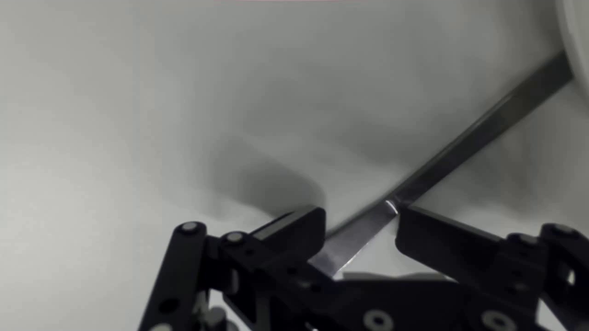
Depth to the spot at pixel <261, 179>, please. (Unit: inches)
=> 5.6 in
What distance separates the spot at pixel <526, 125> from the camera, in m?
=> 0.134 m
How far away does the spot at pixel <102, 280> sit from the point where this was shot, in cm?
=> 15.5 cm
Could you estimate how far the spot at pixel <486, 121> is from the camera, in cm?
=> 13.3 cm
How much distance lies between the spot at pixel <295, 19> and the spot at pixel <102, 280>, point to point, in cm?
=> 15.2 cm
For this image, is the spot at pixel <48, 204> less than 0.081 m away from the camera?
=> no
